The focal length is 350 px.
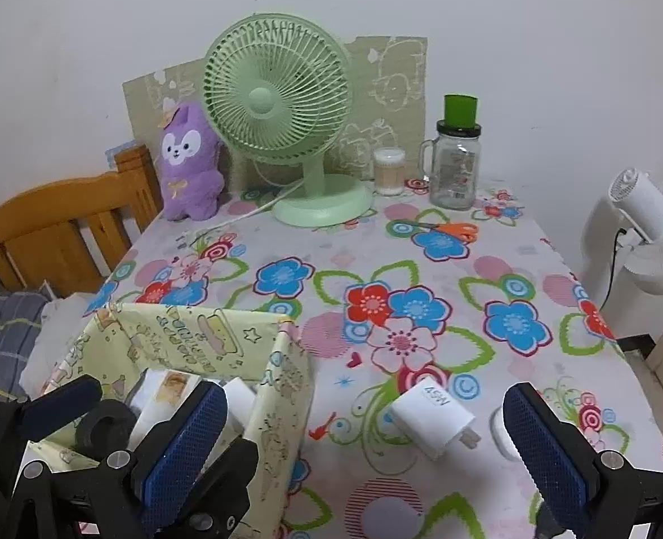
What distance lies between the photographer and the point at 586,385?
256 mm

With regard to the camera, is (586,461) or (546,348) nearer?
(586,461)

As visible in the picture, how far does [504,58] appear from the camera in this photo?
49.6 centimetres

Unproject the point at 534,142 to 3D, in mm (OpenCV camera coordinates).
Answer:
(407, -268, 588)

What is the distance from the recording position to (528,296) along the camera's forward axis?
14.37 inches

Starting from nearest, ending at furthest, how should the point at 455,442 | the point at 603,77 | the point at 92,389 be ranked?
the point at 92,389 → the point at 455,442 → the point at 603,77

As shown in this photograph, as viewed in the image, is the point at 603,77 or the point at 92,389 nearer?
the point at 92,389

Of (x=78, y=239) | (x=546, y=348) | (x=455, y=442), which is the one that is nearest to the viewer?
(x=455, y=442)

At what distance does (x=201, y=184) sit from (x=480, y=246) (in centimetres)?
47.0

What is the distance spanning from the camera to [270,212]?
0.593 m

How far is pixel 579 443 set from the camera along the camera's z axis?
0.062m

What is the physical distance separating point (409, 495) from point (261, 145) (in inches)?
16.94

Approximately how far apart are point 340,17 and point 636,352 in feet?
5.089

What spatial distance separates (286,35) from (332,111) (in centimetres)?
11.3

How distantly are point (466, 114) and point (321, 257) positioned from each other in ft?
0.994

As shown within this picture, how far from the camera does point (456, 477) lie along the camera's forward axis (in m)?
0.219

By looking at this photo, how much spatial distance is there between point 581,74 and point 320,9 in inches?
20.38

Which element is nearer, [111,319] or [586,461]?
[586,461]

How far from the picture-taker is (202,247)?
0.527 meters

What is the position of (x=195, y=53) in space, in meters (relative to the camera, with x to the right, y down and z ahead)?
(-0.264, -0.403, 0.523)

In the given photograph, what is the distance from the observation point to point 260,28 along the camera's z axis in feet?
1.118

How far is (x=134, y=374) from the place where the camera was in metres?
0.301

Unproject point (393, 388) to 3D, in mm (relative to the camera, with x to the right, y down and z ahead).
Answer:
(55, 106, 295)
